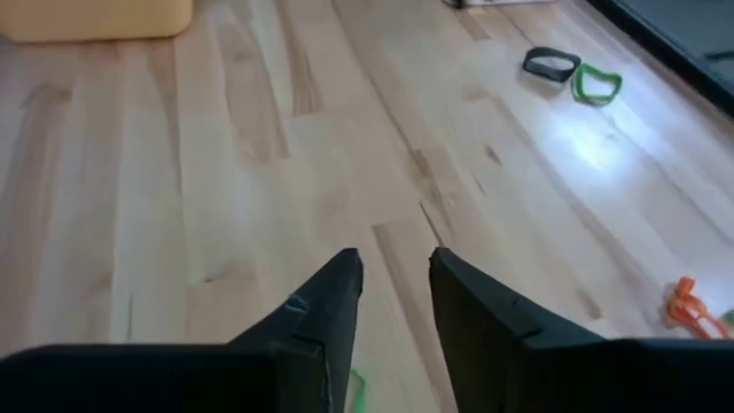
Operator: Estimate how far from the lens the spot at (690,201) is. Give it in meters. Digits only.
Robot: 0.316
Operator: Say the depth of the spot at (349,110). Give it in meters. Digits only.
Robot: 0.350
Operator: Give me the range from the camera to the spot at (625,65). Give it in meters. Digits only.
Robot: 0.425
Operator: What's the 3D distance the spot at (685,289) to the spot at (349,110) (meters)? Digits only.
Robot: 0.297
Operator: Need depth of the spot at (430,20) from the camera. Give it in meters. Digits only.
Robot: 0.454
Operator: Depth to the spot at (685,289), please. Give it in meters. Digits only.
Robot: 0.261
